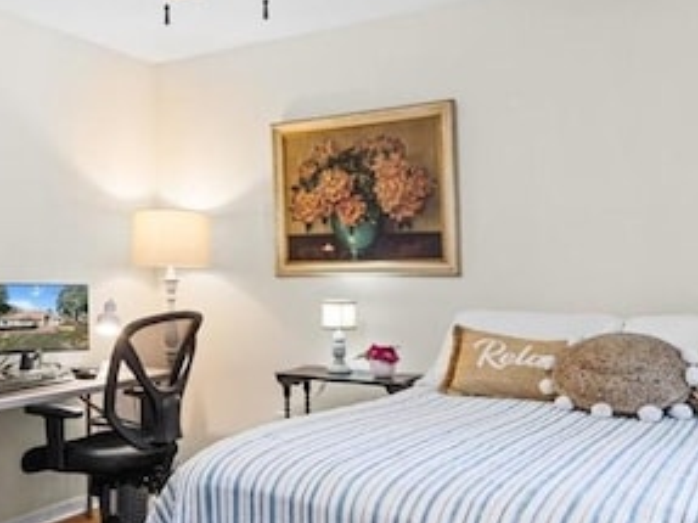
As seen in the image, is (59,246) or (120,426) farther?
(59,246)

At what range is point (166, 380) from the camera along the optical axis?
2761 mm

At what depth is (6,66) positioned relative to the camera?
3.32m

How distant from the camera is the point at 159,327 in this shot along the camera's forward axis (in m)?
2.73

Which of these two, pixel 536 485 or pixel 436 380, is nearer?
pixel 536 485

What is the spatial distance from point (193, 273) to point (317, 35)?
1442mm

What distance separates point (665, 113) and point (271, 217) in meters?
1.82

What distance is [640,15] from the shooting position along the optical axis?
3374 mm

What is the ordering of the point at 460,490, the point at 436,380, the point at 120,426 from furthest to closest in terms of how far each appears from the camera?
the point at 436,380 > the point at 120,426 > the point at 460,490

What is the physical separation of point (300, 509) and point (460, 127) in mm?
2506

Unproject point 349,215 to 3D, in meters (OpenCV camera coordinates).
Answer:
(-0.02, -0.22, 3.84)

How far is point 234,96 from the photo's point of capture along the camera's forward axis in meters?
4.14

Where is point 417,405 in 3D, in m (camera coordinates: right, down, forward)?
(0.21, 0.49, 2.58)

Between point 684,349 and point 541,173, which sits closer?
point 684,349

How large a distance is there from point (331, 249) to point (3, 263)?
163 centimetres

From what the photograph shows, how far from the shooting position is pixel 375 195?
378 cm

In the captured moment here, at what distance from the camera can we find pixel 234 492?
5.12 ft

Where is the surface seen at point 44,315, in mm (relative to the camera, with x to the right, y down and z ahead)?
(-1302, 227, 2995)

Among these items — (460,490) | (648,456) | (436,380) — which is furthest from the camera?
(436,380)

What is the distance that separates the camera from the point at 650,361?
256 centimetres

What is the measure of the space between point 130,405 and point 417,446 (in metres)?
1.35

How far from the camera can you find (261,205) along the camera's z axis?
4061mm

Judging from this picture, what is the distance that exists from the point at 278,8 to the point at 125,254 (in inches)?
60.7
